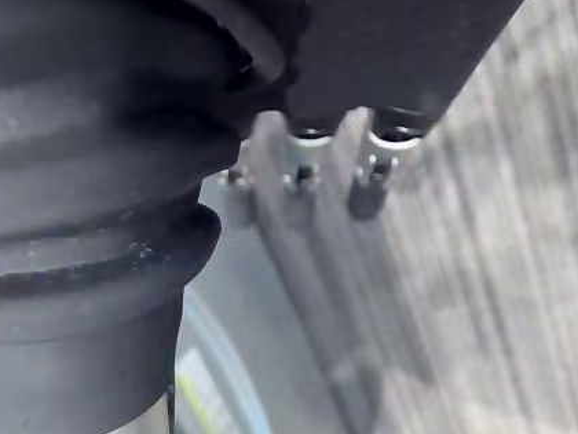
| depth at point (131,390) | 6.5 cm |
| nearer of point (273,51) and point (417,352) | Point (273,51) |
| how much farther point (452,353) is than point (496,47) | 11.5 cm |
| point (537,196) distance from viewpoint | 44.6 cm |
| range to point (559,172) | 43.5 cm |
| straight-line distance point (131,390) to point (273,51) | 5.6 cm |
